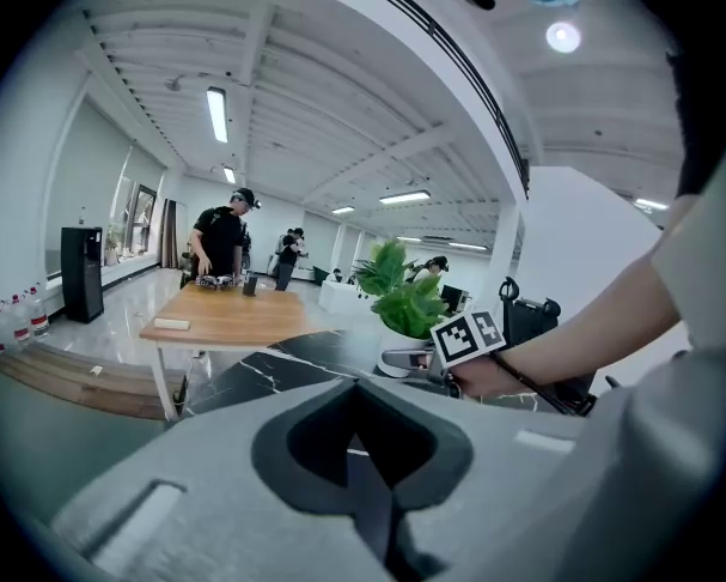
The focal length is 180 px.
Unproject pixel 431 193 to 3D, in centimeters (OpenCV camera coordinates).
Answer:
(137.6, -196.3, 328.3)

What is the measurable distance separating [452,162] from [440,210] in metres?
1.64

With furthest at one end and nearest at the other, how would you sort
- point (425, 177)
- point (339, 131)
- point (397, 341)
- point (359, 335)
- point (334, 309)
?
1. point (334, 309)
2. point (425, 177)
3. point (339, 131)
4. point (359, 335)
5. point (397, 341)

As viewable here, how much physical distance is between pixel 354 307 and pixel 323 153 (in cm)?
327.3

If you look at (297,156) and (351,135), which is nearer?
(351,135)

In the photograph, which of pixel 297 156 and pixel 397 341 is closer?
pixel 397 341

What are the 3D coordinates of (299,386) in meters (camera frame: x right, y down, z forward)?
(-0.102, 0.154, 0.261)

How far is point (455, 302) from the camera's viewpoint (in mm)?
3153

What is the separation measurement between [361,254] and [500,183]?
4.36 m

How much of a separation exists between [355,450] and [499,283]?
294.5 cm

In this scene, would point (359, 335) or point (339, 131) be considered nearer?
point (359, 335)

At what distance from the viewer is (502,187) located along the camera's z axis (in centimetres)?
192.2

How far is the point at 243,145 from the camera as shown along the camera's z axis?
2.23 meters

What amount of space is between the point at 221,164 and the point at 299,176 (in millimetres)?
1987

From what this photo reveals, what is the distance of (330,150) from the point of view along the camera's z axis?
2.53 m

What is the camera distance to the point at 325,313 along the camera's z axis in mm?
3929

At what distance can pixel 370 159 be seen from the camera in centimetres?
254.8

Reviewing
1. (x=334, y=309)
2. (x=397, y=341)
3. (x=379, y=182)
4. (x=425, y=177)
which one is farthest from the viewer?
(x=334, y=309)

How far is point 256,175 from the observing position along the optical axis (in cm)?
374.9

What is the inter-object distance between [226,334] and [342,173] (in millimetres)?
3653

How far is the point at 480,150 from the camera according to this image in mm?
1470

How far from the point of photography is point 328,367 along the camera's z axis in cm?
33.8

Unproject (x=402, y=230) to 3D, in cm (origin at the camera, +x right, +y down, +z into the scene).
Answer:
(120.1, -183.7, 528.8)
